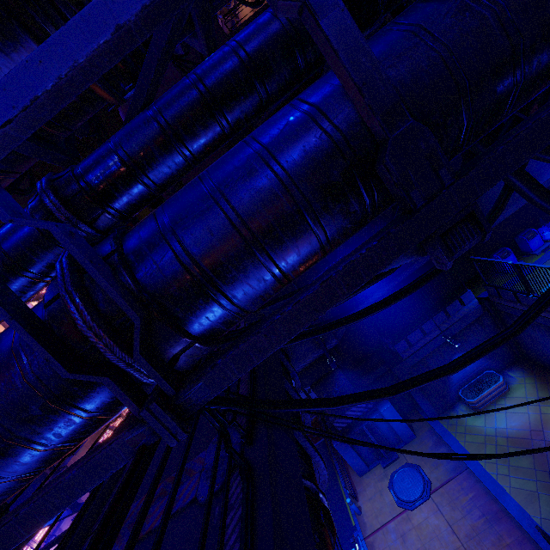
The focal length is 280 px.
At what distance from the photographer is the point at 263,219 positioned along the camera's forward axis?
2107mm

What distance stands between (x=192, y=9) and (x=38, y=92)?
162 centimetres

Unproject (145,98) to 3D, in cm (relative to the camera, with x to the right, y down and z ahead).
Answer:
(-128, -174, 271)

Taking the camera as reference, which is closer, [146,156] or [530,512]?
[146,156]

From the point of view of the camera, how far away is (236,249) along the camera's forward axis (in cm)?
213

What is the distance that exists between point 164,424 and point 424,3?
379 centimetres

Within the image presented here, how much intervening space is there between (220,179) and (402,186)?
135 cm

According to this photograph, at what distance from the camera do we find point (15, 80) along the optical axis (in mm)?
1612

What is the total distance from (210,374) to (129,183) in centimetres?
204

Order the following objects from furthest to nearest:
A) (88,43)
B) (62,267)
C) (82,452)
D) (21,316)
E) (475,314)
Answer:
(82,452) > (475,314) > (62,267) > (21,316) > (88,43)

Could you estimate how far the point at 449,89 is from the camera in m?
2.05

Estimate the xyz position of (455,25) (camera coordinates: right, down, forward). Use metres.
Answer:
(1.33, -1.84, 2.03)

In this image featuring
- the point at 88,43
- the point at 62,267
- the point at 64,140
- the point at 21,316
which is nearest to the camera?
the point at 88,43

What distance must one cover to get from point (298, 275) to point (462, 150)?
6.38 ft

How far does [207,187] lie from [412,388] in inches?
123

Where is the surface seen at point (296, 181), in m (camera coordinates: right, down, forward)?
(0.16, -0.71, 2.08)

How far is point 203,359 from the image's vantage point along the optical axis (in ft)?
8.95

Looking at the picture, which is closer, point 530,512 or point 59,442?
point 59,442

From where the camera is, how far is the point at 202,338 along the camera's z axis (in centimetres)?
246

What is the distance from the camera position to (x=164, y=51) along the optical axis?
7.74 ft

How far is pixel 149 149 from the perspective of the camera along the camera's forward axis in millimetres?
2650

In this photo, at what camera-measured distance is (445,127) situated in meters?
2.17

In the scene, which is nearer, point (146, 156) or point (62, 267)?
point (62, 267)
